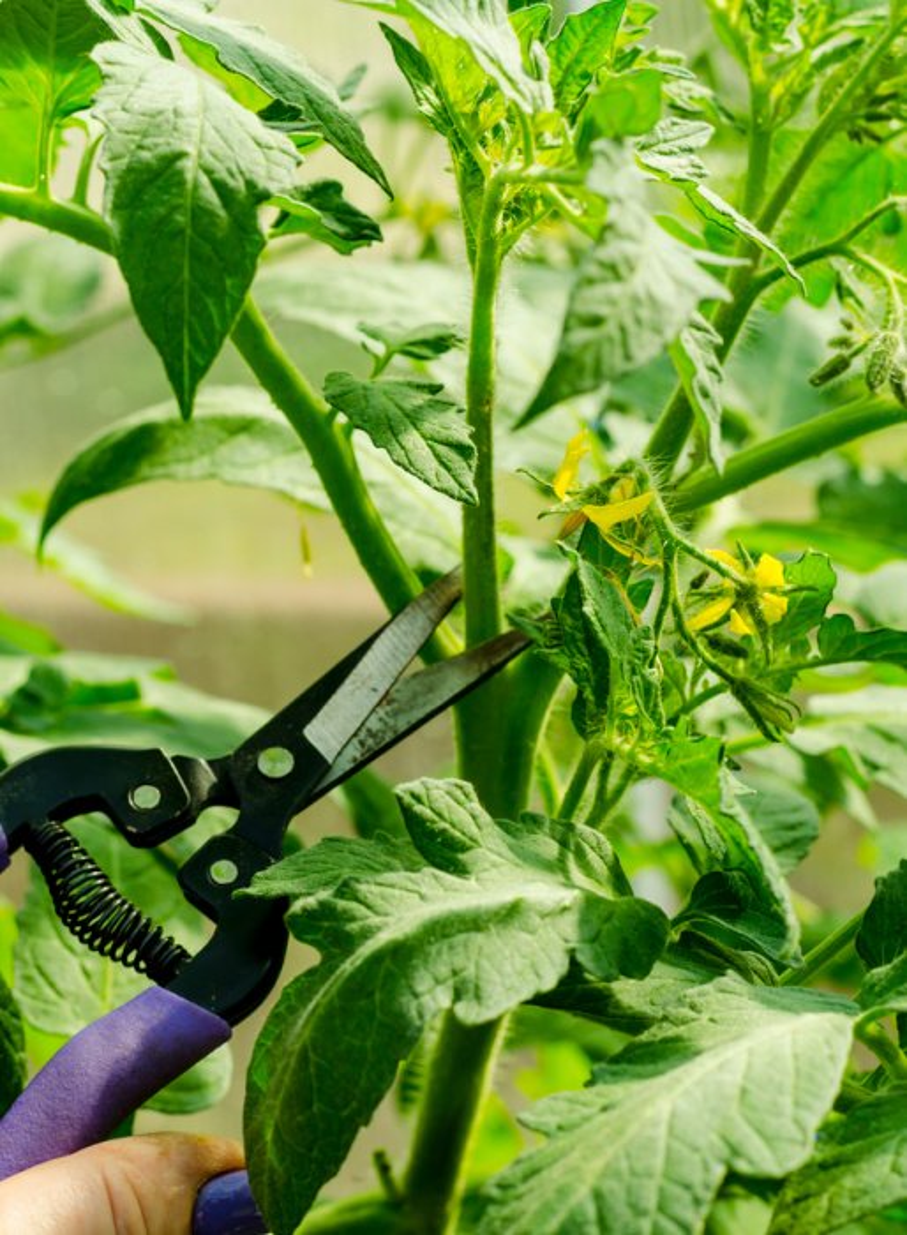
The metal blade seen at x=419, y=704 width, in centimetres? 0.9 cm.
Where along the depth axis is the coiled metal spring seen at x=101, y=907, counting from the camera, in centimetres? 33.6 cm.
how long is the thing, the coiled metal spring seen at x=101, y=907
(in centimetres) 3.9 cm.
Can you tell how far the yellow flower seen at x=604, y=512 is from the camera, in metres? 0.311 m.
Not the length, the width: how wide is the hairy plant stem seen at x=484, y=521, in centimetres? 0.6 cm.
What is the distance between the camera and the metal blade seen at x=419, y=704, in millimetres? 350 mm.
